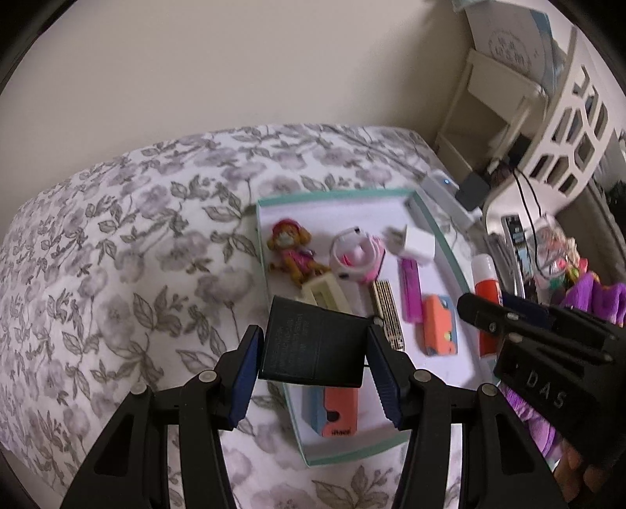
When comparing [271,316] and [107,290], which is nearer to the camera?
[271,316]

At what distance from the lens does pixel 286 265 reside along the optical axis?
24.7cm

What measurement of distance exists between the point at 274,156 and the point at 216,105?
193 millimetres

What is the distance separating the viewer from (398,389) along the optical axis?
7.3cm

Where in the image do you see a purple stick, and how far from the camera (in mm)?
(411, 291), 259 mm

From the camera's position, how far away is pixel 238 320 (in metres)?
0.239

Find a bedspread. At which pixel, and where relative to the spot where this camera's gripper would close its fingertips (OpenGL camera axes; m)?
(117, 255), offset (-0.275, 0.054, -0.129)

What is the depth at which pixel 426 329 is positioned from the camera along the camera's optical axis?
0.770ft

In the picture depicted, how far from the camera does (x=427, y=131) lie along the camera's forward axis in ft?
1.688

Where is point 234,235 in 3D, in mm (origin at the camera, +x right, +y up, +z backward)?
(-98, 42, -290)

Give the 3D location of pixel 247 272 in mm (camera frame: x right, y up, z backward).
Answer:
(-73, -4, -267)

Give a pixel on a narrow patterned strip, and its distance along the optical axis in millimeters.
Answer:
(388, 313), 239 millimeters

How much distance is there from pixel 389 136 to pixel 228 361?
1.748 ft

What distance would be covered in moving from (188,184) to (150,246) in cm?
12.2

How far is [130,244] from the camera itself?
270 mm

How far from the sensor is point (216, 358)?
0.216 metres

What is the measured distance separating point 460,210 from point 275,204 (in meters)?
0.286

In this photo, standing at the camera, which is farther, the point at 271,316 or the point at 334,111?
the point at 334,111

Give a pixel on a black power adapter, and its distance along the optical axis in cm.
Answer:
[313, 344], 11.1 cm

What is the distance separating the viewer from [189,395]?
6.6 cm

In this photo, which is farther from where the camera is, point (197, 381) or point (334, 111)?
point (334, 111)
